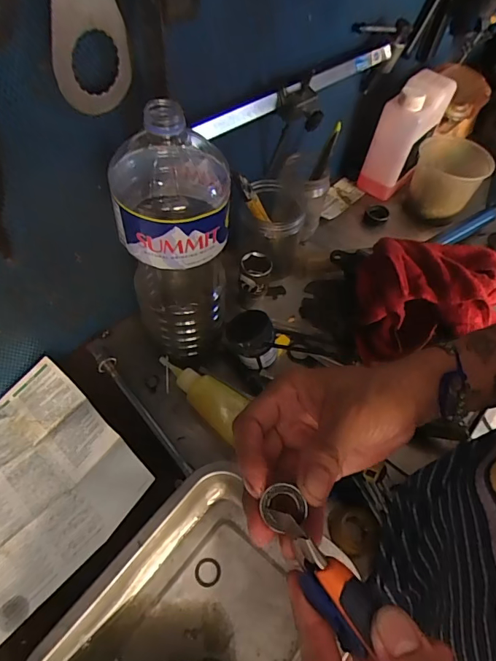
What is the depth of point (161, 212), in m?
0.39
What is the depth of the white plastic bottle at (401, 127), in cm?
71.2
